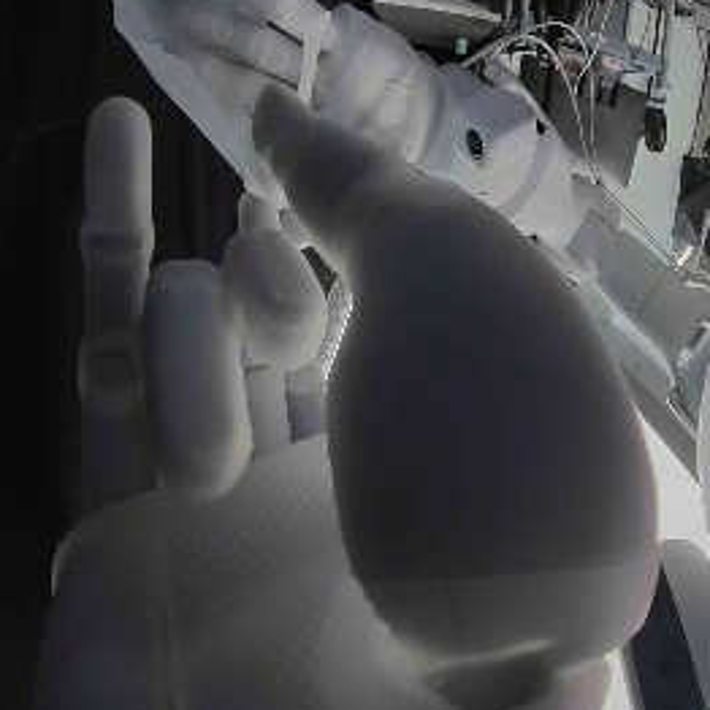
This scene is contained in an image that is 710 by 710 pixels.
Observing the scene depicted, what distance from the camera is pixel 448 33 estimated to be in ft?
4.163

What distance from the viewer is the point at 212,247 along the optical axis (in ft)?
3.532

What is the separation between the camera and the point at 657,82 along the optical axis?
104.1cm

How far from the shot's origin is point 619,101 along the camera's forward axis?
45.68 inches

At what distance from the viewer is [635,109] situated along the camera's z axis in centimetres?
115.8

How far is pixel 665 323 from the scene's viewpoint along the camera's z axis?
39.3 centimetres

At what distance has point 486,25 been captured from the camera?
3.741ft

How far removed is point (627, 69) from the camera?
3.500 ft
